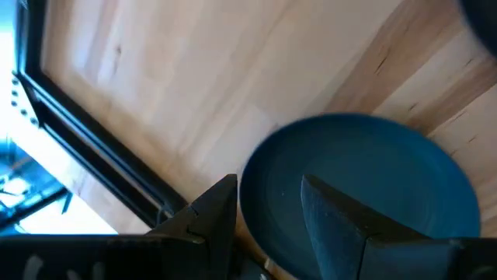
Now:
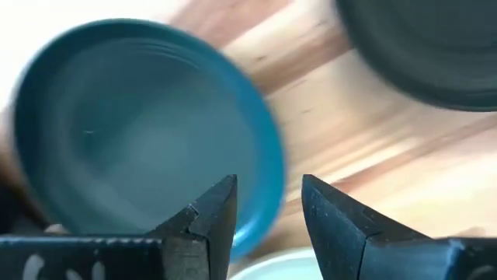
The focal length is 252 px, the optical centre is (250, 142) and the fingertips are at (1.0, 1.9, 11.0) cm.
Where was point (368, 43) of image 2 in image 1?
out of view
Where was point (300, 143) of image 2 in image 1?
[476, 166]
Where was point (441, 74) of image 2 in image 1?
out of view
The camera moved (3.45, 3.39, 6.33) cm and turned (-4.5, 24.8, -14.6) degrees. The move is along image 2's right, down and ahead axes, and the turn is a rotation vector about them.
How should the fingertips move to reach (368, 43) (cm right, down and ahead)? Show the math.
In image 1: out of view, so can't triangulate
Depth by eye ≈ 14.2 cm
Right of the camera = (x − centre x) × depth ÷ focal length = (368 − 250) × 14.2 ÷ 252 = 6.6 cm
Down from the camera = (y − centre y) × depth ÷ focal length = (43 − 142) × 14.2 ÷ 252 = -5.6 cm
From the fingertips = (right, down, depth) − fingertips = (6.6, -5.6, 14.2) − (1.0, 1.9, 11.0) = (5.6, -7.5, 3.2) cm
Is that point where the fingertips would close? no
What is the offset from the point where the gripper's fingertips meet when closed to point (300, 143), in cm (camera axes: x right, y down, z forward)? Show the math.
In image 1: (476, 166)
Lens distortion: small
With the camera's turn undone = (476, 166) rotated by (4.5, -24.8, 14.6) degrees = (320, 175)
Shift in y = 175 − 143 = 32 px
Pixels from centre = 175 − 142 = 33 px
Depth = (focal length × move down − pixels from centre × move ahead) ÷ shift = (252 × 3.39 − 33 × 6.33) ÷ 32 = (854.28 − 208.89) ÷ 32 = 645.39 ÷ 32 = 20.2 cm
Right of the camera = (x − centre x) × depth ÷ focal length = (300 − 250) × 20.2 ÷ 252 = 4.0 cm
Down from the camera = (y − centre y) × depth ÷ focal length = (143 − 142) × 20.2 ÷ 252 = 0.1 cm
From the fingertips = (right, down, depth) − fingertips = (4.0, 0.1, 20.2) − (1.0, 1.9, 11.0) = (3.0, -1.8, 9.2) cm
Is that point where the fingertips would close? no
